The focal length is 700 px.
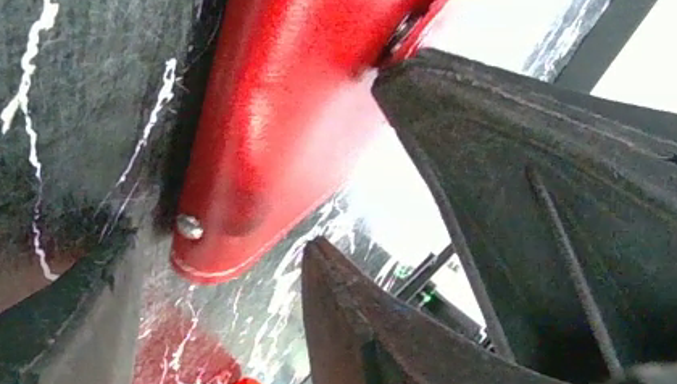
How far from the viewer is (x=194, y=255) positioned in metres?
0.158

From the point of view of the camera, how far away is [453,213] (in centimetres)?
16.0

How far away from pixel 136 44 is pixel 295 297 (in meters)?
0.211

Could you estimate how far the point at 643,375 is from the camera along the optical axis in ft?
0.122

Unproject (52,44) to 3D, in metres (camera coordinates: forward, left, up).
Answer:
(0.092, 0.040, 0.021)

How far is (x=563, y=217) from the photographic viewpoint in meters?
0.148

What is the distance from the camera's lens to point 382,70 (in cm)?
15.4

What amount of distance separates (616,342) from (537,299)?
19mm

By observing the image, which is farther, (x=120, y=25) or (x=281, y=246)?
(x=281, y=246)

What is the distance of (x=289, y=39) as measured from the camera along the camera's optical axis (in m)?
0.121

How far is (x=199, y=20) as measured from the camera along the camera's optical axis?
4.67 inches

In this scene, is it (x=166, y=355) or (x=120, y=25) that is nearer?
(x=120, y=25)

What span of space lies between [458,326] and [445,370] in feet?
1.867

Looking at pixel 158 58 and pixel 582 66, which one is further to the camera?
pixel 582 66

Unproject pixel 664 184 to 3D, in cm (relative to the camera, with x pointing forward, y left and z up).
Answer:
(13.5, -5.8, 0.2)

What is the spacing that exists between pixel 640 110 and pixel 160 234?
0.105 meters

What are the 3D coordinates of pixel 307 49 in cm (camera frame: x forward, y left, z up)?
(12.6, 0.6, 2.6)

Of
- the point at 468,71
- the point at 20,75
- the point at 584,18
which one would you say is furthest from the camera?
the point at 584,18

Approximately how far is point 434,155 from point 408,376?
0.286 ft

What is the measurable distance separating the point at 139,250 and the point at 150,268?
2.5 cm

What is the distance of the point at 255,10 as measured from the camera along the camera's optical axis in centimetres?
11.7

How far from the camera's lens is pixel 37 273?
0.125 m

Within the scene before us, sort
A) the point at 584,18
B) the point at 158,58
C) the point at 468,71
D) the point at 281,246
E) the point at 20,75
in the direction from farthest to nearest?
the point at 584,18
the point at 281,246
the point at 468,71
the point at 158,58
the point at 20,75
